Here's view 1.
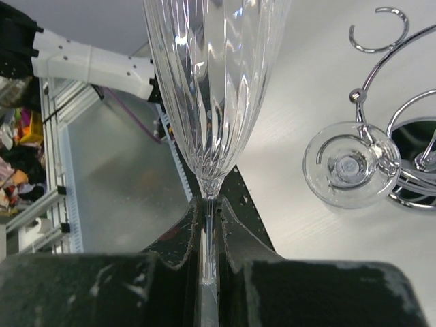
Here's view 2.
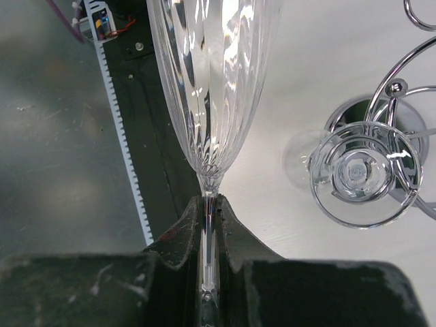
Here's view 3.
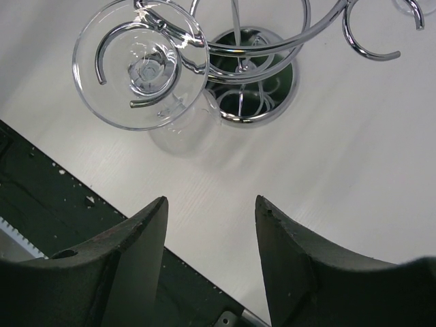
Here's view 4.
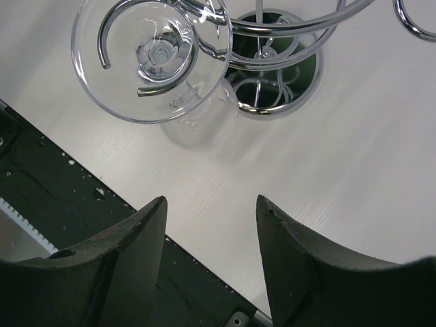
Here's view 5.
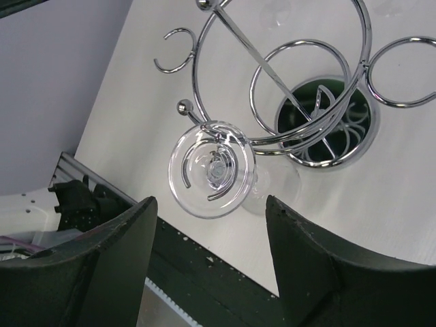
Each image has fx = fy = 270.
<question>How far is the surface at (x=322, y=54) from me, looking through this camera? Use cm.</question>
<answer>The range from the camera to the surface at (x=322, y=54) is 42.2 centimeters.</answer>
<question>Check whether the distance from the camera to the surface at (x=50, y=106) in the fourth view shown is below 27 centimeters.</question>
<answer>Nope</answer>
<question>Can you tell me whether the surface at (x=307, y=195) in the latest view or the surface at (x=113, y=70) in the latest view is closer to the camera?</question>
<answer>Of the surface at (x=307, y=195) in the latest view and the surface at (x=113, y=70) in the latest view, the camera is closer to the surface at (x=307, y=195) in the latest view.</answer>
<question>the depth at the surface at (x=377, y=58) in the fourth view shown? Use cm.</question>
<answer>From where the picture was taken, the surface at (x=377, y=58) in the fourth view shown is about 34.4 centimeters away.</answer>
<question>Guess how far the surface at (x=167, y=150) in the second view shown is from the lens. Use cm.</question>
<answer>Looking through the camera, the surface at (x=167, y=150) in the second view shown is about 45.5 centimeters away.</answer>
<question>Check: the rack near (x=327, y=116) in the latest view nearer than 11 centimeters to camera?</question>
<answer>Nope</answer>
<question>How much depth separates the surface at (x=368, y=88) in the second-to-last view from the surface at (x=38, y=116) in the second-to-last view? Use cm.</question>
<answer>Taking the surface at (x=368, y=88) in the second-to-last view as the reference, the surface at (x=38, y=116) in the second-to-last view is farther away by 6.3 centimeters.</answer>
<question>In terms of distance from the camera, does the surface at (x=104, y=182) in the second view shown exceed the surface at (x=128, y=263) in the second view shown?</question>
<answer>Yep</answer>
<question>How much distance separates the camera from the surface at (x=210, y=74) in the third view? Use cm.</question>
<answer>Measured from the camera, the surface at (x=210, y=74) in the third view is 19.0 centimeters away.</answer>
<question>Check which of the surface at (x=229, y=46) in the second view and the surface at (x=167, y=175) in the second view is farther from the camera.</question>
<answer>Between the surface at (x=229, y=46) in the second view and the surface at (x=167, y=175) in the second view, the more distant from the lens is the surface at (x=167, y=175) in the second view.</answer>
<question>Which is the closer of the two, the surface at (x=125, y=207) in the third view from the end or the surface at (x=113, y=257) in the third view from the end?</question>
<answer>Between the surface at (x=125, y=207) in the third view from the end and the surface at (x=113, y=257) in the third view from the end, the one more in the foreground is the surface at (x=113, y=257) in the third view from the end.</answer>
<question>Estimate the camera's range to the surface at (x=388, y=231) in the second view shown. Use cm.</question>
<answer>The estimated depth of the surface at (x=388, y=231) in the second view shown from the camera is 40.8 centimeters.</answer>
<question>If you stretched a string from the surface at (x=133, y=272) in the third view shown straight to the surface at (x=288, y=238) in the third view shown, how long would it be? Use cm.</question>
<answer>The 3D distance between the surface at (x=133, y=272) in the third view shown and the surface at (x=288, y=238) in the third view shown comes to 5.2 centimeters.</answer>
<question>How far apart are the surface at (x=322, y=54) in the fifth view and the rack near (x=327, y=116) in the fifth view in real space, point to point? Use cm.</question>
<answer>The distance from the surface at (x=322, y=54) in the fifth view to the rack near (x=327, y=116) in the fifth view is 30.3 centimeters.</answer>
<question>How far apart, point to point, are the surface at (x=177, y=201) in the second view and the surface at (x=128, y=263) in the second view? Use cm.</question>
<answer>The surface at (x=128, y=263) in the second view lies at a distance from the surface at (x=177, y=201) in the second view of about 42.5 centimeters.</answer>
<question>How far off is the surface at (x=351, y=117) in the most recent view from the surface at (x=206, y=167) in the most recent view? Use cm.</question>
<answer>Straight-line distance, the surface at (x=206, y=167) in the most recent view to the surface at (x=351, y=117) in the most recent view: 27.2 centimeters.</answer>
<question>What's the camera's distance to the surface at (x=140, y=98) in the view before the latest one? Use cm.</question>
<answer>Measured from the camera, the surface at (x=140, y=98) in the view before the latest one is 11.6 centimeters away.</answer>
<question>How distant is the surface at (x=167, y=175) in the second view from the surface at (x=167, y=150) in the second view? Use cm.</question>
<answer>distance from the surface at (x=167, y=150) in the second view to the surface at (x=167, y=175) in the second view is roughly 4.2 centimeters</answer>
